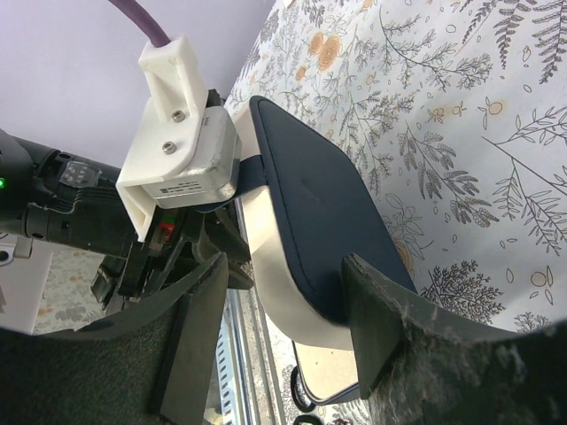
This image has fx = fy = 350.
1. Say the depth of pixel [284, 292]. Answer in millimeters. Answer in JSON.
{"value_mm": 138}
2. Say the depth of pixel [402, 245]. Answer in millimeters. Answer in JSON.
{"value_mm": 255}
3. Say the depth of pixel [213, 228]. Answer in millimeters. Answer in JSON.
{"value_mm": 262}
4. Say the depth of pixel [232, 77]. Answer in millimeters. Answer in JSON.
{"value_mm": 686}
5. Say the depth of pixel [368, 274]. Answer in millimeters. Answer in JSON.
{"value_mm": 115}
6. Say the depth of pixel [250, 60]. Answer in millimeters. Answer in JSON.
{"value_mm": 606}
